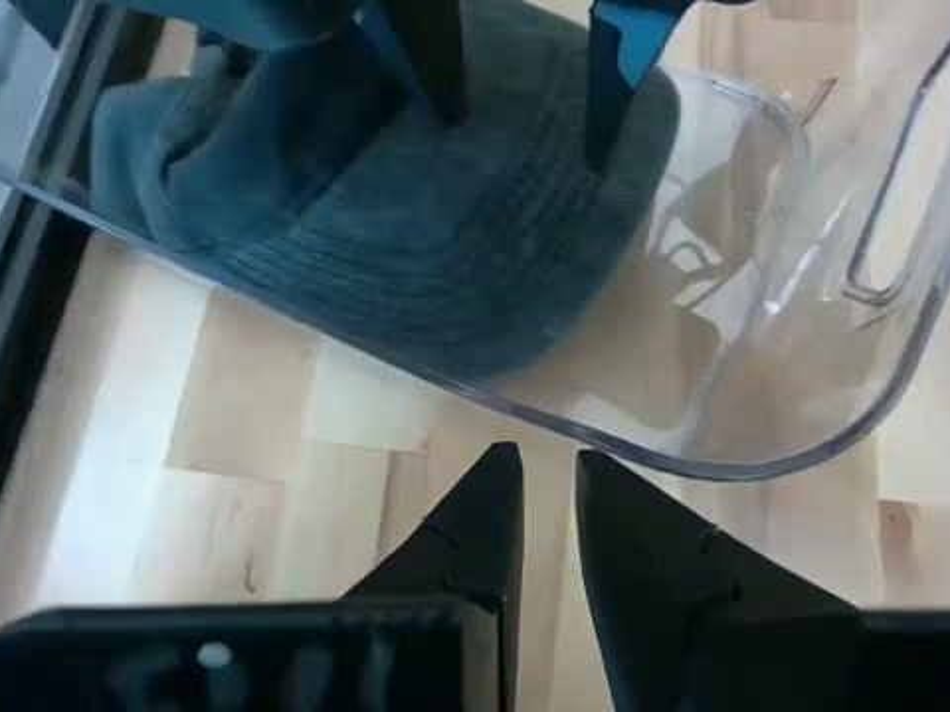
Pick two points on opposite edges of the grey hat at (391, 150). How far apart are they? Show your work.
Actual size ≈ 13.3 cm
Endpoints: (214, 71), (622, 255)
Size in pixels = √((622 - 214)² + (255 - 71)²) = 448 px
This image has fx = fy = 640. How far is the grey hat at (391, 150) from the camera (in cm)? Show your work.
Depth = focal length × actual size / size in pixels = 640 × 13.3 / 448 = 19.0 cm
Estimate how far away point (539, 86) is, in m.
0.182
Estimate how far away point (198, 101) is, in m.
0.187
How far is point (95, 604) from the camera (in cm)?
20.1
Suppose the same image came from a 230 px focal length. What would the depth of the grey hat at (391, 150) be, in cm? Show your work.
Depth = focal length × actual size / size in pixels = 230 × 13.3 / 448 = 6.8 cm
